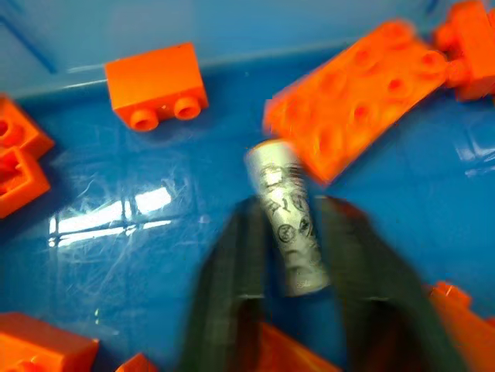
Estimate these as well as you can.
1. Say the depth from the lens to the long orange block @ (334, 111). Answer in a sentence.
That's 103 millimetres.
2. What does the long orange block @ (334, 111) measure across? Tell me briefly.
30 millimetres or so.
